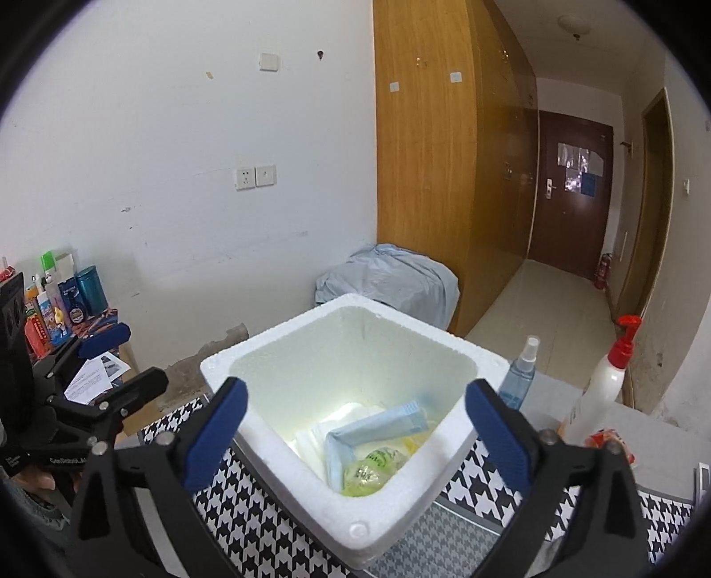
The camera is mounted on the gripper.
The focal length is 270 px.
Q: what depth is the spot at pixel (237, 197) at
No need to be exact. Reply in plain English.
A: Estimated at 93 cm.
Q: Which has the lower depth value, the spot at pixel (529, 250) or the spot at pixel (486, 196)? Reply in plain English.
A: The spot at pixel (486, 196) is closer.
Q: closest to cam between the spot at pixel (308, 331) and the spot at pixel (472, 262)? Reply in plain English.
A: Looks like the spot at pixel (308, 331).
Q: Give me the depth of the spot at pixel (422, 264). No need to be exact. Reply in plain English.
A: Looks like 136 cm.
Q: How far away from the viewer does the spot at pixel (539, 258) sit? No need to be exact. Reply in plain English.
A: Looks like 299 cm.
